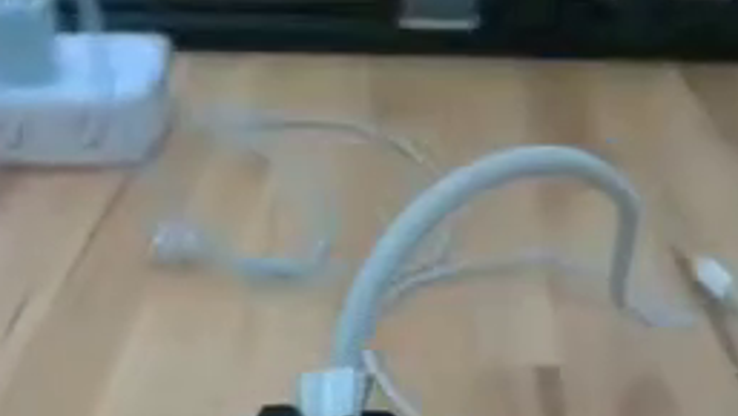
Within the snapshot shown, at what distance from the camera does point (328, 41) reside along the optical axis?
0.647 metres

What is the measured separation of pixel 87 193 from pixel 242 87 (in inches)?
6.01

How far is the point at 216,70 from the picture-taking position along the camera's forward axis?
626mm

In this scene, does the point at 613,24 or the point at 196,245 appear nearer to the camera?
the point at 196,245

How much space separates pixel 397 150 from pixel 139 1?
0.879 ft

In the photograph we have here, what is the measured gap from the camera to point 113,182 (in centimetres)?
48.9

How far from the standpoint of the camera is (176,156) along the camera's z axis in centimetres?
51.7

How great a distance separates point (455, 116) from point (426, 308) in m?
0.194

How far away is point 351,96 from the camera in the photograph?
590 millimetres

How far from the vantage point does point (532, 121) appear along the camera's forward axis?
559 mm

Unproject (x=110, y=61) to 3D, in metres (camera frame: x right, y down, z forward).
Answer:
(-0.146, -0.082, 0.520)

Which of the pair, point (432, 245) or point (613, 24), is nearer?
point (432, 245)

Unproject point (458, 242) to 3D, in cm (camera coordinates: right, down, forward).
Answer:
(4.0, 1.7, 44.6)

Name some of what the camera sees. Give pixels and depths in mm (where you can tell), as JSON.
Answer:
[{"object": "white cable", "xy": [532, 162]}, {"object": "USB plug", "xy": [323, 414], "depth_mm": 102}]

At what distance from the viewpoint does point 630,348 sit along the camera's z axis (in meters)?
0.380

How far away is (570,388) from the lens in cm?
35.7

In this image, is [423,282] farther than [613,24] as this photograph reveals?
No

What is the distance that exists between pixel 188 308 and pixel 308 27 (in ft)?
0.996
